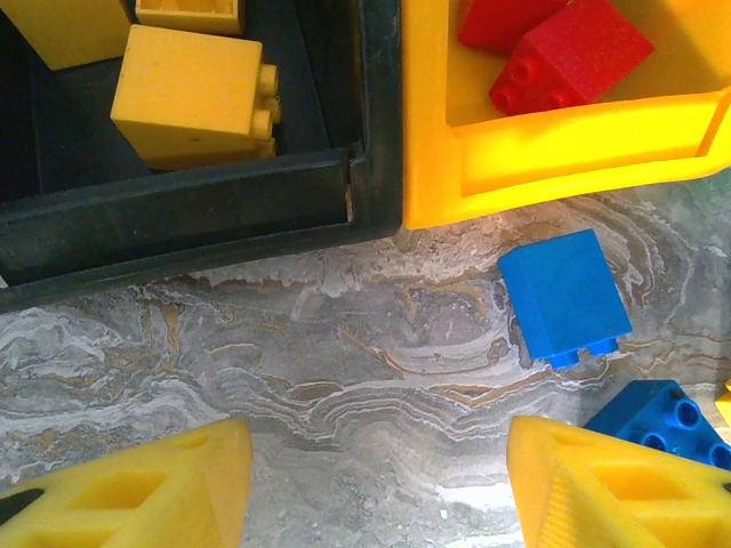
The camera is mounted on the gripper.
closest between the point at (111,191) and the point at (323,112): the point at (111,191)
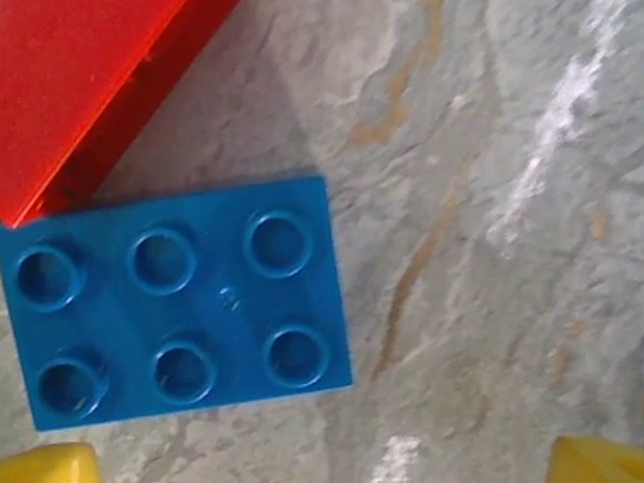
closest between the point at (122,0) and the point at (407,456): the point at (122,0)
